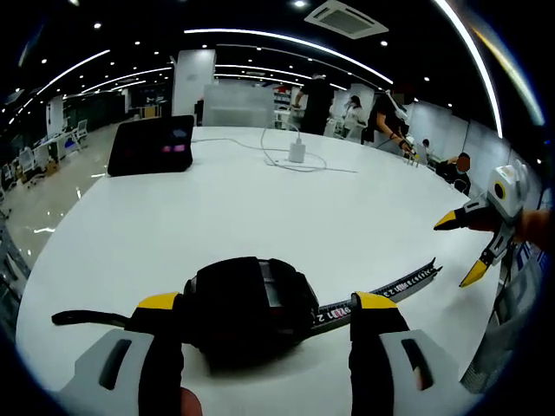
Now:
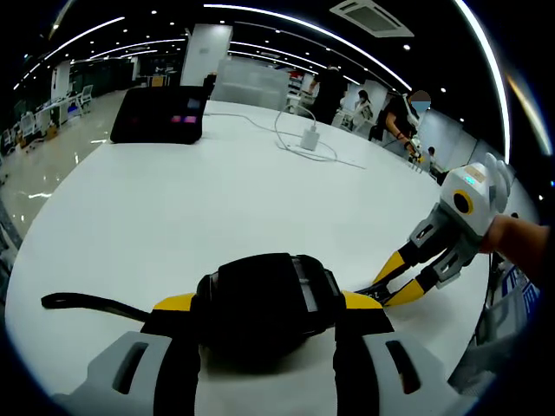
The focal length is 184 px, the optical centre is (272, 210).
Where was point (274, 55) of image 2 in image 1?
[259, 72]
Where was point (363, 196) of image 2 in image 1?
[355, 199]
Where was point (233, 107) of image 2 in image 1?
[223, 131]
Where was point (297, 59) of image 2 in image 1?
[281, 74]
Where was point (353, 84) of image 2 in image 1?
[340, 90]
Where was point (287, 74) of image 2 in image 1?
[273, 90]
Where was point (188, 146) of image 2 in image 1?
[180, 174]
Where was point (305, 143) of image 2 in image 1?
[293, 156]
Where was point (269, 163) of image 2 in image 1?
[257, 180]
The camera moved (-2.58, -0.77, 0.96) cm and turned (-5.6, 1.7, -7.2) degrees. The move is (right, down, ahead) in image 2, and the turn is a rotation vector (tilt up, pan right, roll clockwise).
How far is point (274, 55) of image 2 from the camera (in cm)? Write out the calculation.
Same point in image 1: (259, 72)
Lens distortion: too large to triangulate
Depth ≈ 446.3 cm
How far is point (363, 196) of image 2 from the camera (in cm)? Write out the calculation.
Same point in image 1: (355, 199)
Lens distortion: too large to triangulate
Depth ≈ 37.9 cm
